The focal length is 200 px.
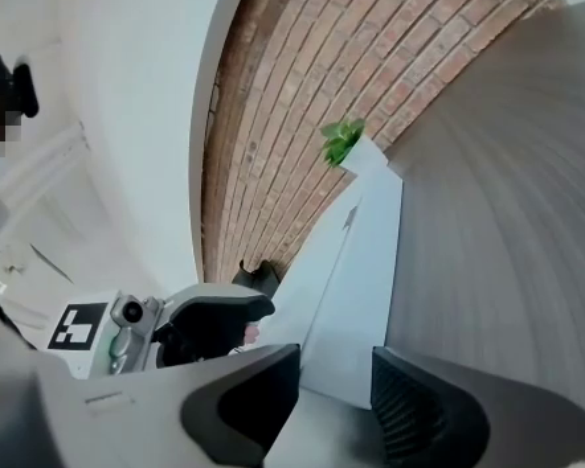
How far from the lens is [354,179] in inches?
27.71

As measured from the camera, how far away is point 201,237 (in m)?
1.61

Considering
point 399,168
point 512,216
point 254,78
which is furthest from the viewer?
point 254,78

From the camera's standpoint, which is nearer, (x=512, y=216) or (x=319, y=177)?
(x=512, y=216)

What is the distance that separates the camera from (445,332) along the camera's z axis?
0.273 ft

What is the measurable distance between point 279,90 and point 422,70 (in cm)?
44.5

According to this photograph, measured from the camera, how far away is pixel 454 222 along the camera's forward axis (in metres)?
0.12

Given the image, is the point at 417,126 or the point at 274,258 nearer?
the point at 417,126

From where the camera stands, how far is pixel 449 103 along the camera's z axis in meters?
0.29

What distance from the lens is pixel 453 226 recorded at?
125 mm

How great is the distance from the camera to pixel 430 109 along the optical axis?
383mm

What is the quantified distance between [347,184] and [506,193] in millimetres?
669

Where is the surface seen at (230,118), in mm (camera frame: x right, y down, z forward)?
(-263, -467, 775)

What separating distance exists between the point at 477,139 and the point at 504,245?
15.3 centimetres

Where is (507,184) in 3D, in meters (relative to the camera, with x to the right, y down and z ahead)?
(0.145, -0.039, 0.088)

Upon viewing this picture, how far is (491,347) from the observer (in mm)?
53

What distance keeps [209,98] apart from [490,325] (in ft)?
3.10

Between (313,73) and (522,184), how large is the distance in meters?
0.65

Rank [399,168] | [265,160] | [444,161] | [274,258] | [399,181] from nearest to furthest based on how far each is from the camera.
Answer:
1. [444,161]
2. [399,181]
3. [399,168]
4. [265,160]
5. [274,258]

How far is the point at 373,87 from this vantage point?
478 millimetres

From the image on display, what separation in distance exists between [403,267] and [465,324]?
83 mm

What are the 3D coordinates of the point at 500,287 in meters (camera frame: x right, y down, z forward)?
(0.103, 0.026, 0.064)

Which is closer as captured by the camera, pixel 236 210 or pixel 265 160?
pixel 265 160
